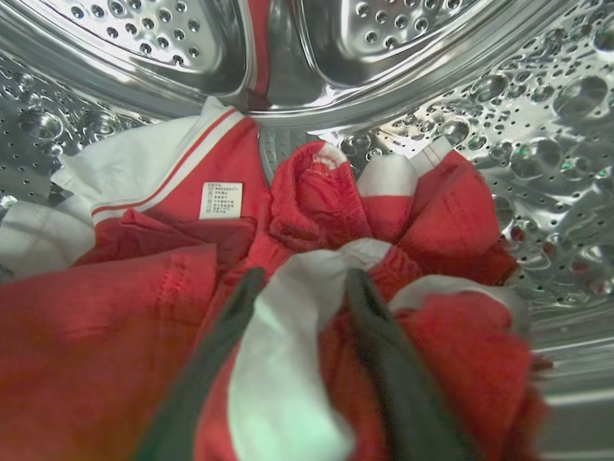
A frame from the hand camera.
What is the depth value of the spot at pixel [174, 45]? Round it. Depth: 24 centimeters.
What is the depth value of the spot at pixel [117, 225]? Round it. Depth: 17 centimeters.
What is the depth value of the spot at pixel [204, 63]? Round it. Depth: 25 centimeters.
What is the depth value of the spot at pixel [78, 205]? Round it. Depth: 18 centimeters.
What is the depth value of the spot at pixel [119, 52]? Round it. Depth: 24 centimeters.
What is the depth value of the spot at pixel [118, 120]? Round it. Depth: 24 centimeters.
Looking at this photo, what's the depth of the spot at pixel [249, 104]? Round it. Depth: 27 centimeters.
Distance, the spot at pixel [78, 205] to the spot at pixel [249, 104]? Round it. Roughly 16 centimeters.
